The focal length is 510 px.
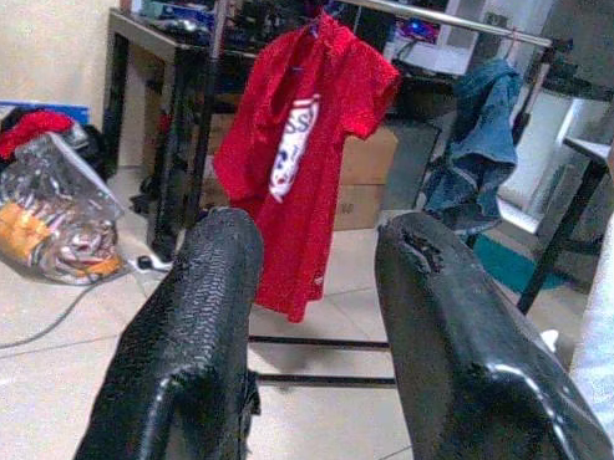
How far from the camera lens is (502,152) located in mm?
953

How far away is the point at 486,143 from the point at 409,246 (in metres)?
0.951

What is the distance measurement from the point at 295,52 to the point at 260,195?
296 millimetres

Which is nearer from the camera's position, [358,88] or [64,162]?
[358,88]

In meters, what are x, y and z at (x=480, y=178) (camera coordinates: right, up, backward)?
(0.339, 0.102, -1.007)

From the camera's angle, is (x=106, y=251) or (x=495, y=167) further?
(x=106, y=251)

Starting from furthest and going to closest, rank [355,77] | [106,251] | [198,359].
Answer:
[106,251] > [355,77] > [198,359]

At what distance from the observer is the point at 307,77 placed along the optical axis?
2.953 feet

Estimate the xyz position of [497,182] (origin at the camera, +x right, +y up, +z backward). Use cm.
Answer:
(36.9, 9.4, -99.5)

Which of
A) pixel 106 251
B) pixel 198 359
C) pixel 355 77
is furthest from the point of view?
pixel 106 251

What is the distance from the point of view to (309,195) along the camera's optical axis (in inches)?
38.57

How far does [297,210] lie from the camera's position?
3.289 ft

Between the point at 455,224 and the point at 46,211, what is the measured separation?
3.353 ft

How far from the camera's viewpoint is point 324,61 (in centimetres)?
88.9

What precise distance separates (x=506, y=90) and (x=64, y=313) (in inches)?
43.55

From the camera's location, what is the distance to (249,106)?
3.172ft

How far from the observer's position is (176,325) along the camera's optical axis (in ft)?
0.209

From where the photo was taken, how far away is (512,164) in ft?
3.198

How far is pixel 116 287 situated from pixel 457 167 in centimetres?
91.3

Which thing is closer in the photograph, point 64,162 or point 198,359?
point 198,359

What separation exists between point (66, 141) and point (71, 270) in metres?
0.509

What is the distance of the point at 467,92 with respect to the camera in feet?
3.386

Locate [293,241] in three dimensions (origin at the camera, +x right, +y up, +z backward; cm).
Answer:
(-3.0, -2.4, -102.7)
